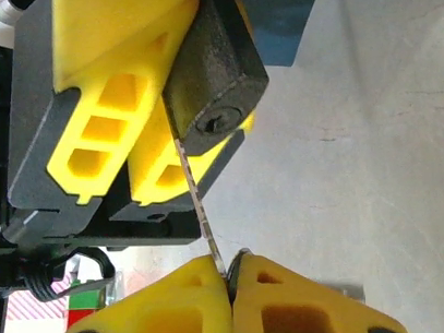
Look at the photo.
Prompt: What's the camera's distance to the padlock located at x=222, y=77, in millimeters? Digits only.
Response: 90

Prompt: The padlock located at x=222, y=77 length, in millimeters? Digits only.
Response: 36

